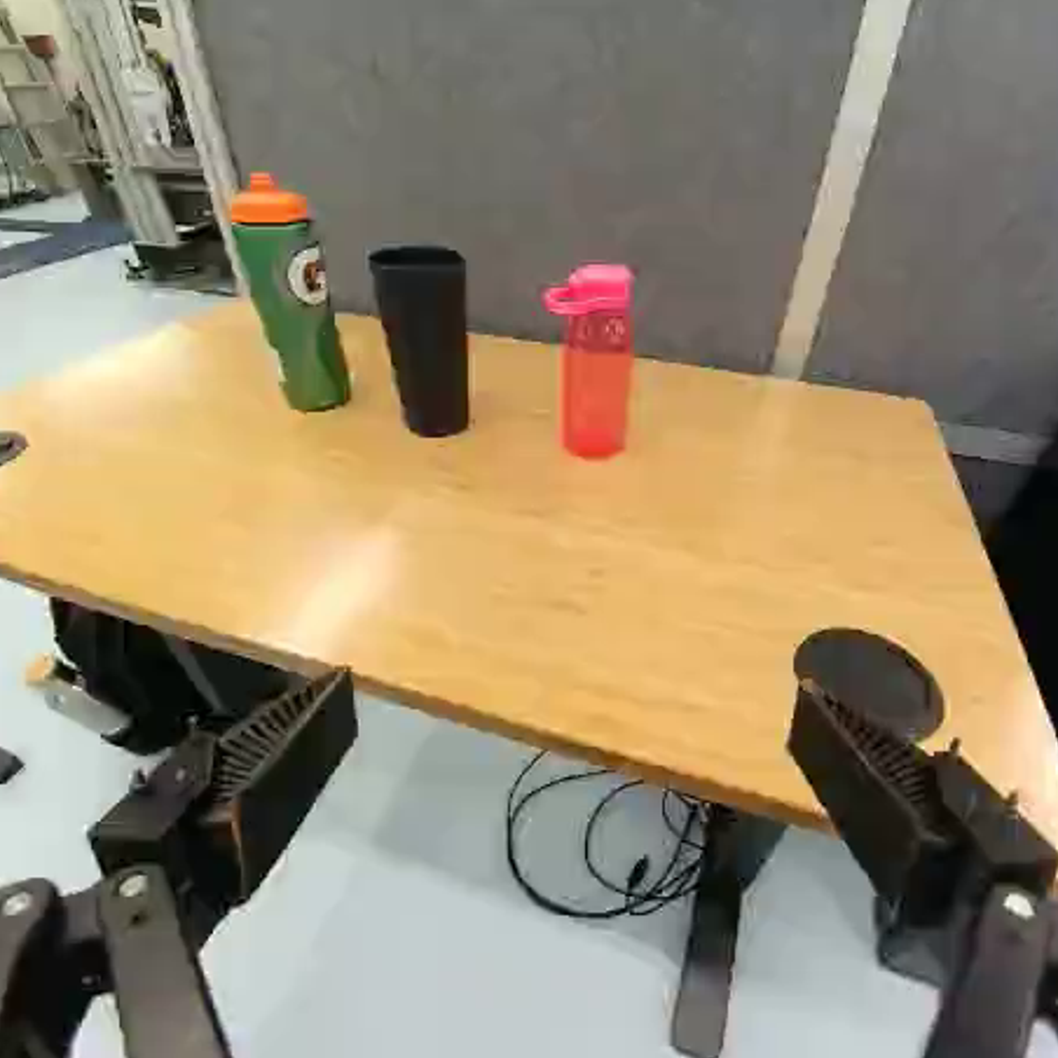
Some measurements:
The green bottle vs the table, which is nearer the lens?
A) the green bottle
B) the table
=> B
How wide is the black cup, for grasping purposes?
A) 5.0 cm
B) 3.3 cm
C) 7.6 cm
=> C
